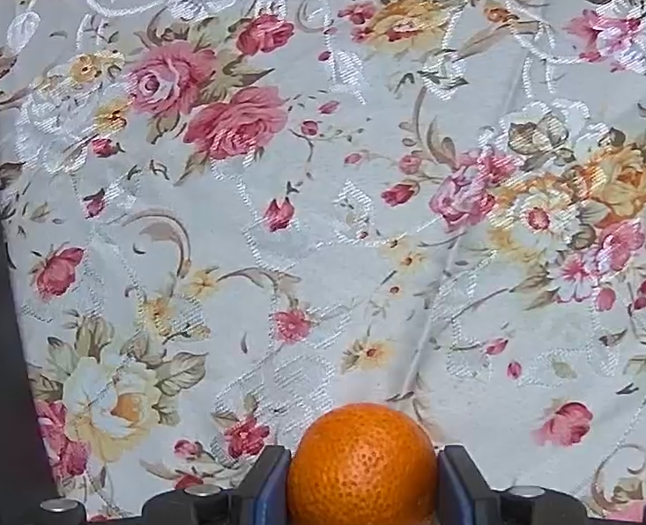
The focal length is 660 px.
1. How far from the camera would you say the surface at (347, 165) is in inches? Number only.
7
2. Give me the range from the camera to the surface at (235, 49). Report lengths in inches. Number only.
8
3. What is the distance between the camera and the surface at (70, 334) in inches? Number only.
7
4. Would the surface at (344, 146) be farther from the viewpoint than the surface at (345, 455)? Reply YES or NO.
YES
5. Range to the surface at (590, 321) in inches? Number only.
7
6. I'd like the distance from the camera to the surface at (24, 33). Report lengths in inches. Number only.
8
